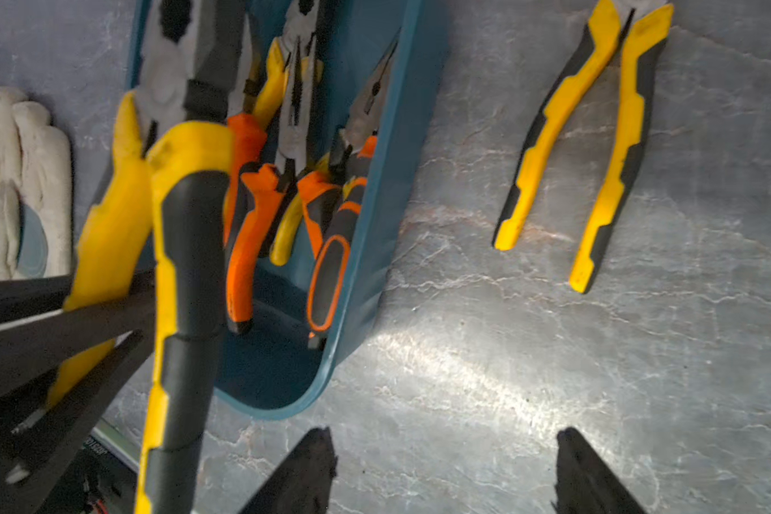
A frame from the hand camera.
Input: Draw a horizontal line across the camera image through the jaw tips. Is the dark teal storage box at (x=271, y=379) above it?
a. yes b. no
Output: a
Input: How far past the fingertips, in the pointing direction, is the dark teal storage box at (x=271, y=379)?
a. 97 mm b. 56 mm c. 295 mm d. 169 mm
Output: a
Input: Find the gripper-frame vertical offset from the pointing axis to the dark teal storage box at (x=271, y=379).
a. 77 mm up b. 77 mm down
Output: b
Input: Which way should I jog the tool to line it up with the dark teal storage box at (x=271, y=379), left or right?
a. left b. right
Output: a
